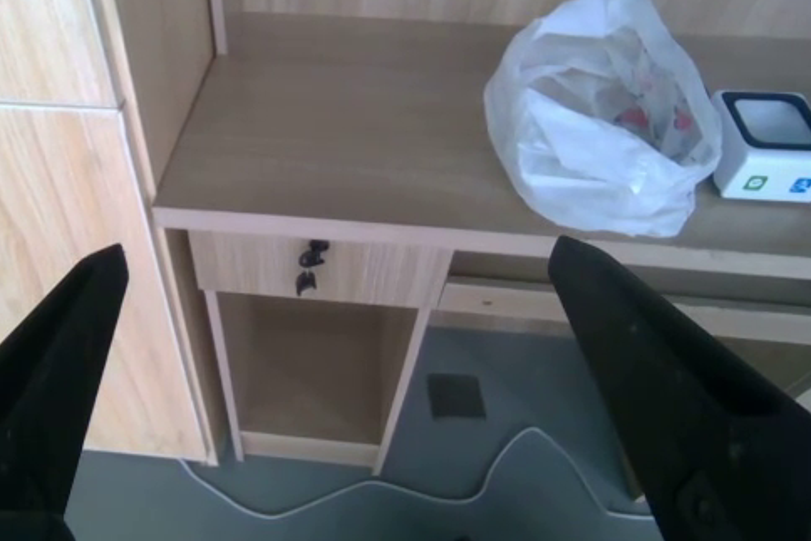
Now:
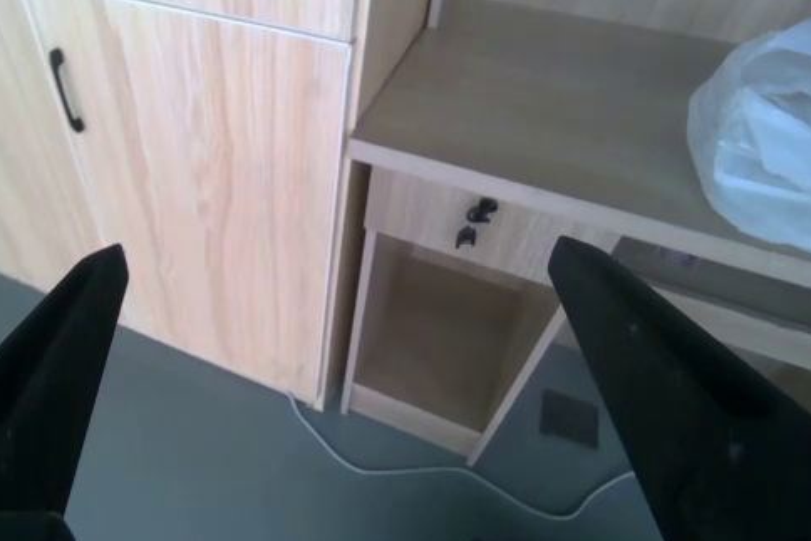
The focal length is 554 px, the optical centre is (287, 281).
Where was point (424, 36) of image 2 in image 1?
[217, 65]
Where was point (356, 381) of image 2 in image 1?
[242, 429]
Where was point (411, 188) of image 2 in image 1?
[235, 243]
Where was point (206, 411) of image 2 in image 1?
[92, 503]
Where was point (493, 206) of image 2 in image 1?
[324, 246]
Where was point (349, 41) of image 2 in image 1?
[116, 106]
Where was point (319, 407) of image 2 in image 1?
[213, 463]
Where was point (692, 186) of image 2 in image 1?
[506, 185]
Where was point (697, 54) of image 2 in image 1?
[482, 41]
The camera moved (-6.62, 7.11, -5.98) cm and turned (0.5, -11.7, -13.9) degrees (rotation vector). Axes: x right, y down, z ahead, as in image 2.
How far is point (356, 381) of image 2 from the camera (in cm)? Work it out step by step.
In image 1: (242, 429)
Lens distortion: small
Corrected for the turn = (242, 429) rotated by (-0.5, 11.7, 13.9) degrees = (319, 432)
Disparity in y = 432 - 381 = 51 px
Pixels from centre = 432 - 281 = 151 px
Depth = (focal length * move down - pixels from centre * move ahead) / disparity = (554 * 7.11 - 151 * (-5.98)) / 51 = (3938.94 - (-902.98)) / 51 = 4841.92 / 51 = 94.9 cm
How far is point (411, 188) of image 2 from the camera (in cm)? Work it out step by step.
In image 1: (235, 243)
Lens distortion: small
Corrected for the turn = (235, 243) rotated by (-0.5, 11.7, 13.9) degrees = (358, 250)
Disparity in y = 250 - 188 = 62 px
Pixels from centre = 250 - 281 = -31 px
Depth = (focal length * move down - pixels from centre * move ahead) / disparity = (554 * 7.11 - (-31) * (-5.98)) / 62 = (3938.94 - 185.38) / 62 = 3753.56 / 62 = 60.5 cm
